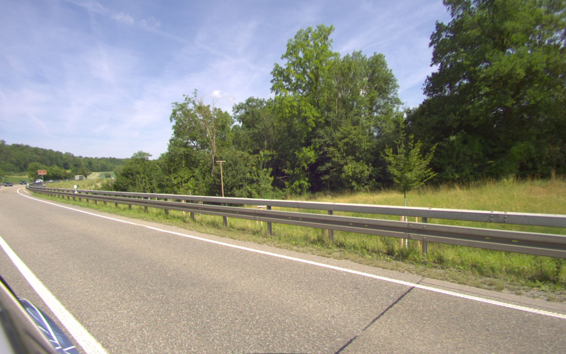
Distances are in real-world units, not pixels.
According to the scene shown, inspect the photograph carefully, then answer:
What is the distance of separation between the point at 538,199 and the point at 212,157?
36.3 metres

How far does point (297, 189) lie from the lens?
38712 mm

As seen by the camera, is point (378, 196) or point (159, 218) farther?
point (378, 196)

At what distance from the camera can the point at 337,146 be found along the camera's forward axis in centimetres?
3956

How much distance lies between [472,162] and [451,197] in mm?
6797

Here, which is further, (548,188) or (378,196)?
(378,196)

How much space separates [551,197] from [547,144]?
612cm

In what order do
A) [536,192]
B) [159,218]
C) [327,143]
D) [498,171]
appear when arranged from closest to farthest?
1. [159,218]
2. [536,192]
3. [498,171]
4. [327,143]

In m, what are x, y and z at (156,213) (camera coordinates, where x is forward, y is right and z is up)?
(12.94, -5.37, -1.60)

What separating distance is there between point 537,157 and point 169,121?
1856 inches

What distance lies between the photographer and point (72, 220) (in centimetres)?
1185

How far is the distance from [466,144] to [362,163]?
32.1 feet

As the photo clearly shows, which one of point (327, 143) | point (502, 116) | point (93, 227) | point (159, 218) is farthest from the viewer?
point (327, 143)

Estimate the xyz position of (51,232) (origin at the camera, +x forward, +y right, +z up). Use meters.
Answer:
(8.92, -6.89, -1.66)

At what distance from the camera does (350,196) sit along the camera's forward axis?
3193 cm

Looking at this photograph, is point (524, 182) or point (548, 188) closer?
point (548, 188)

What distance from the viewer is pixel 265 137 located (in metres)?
44.1

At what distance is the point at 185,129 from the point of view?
4863 cm

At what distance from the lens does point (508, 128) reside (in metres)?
25.7

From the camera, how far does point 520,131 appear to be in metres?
25.3

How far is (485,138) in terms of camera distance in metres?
27.4

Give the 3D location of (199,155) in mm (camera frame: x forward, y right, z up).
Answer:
(44982, -12109, 3073)

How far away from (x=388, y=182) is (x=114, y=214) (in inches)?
1057
